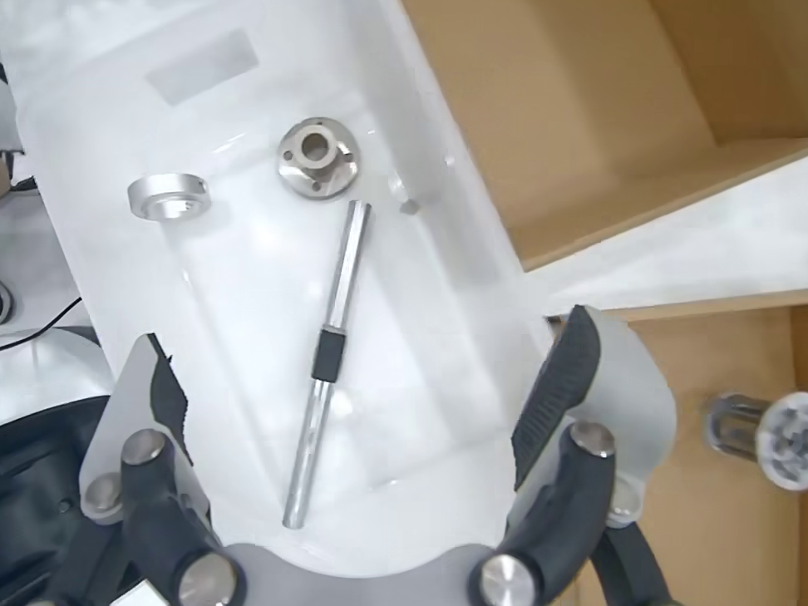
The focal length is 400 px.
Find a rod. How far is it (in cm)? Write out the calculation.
Pixel: (329, 355)
Opposite edges: (295, 528), (358, 201)
Apparent size = √((358 - 295)² + (528 - 201)²) = 333 px
Real size ≈ 22.1 cm
Distance = focal length × real size / apparent size = 400 × 22.1 / 333 = 26.5 cm
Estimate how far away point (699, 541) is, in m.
0.27
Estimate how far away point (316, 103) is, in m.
0.28
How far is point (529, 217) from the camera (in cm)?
27.2
